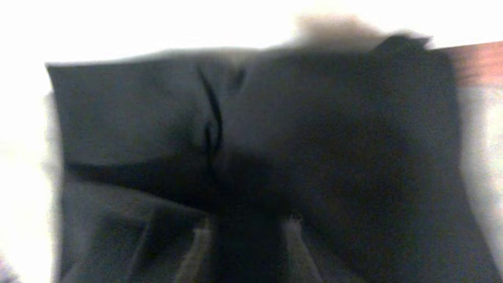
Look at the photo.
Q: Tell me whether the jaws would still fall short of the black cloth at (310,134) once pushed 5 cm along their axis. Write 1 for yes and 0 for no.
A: 1
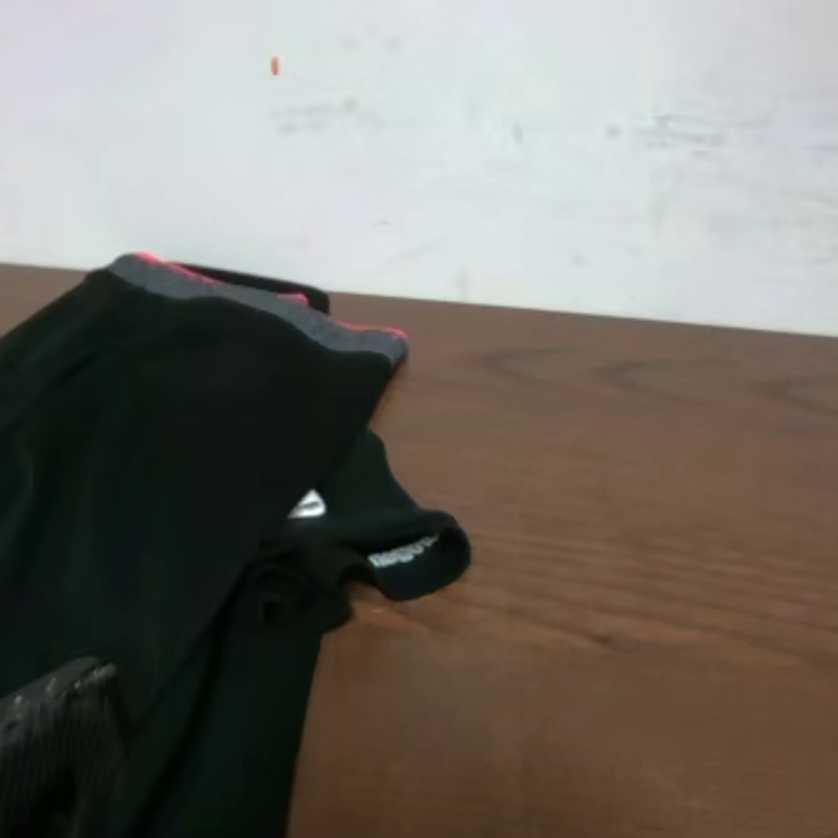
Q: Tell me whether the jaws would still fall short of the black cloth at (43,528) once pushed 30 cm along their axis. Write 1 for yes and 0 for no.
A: 0
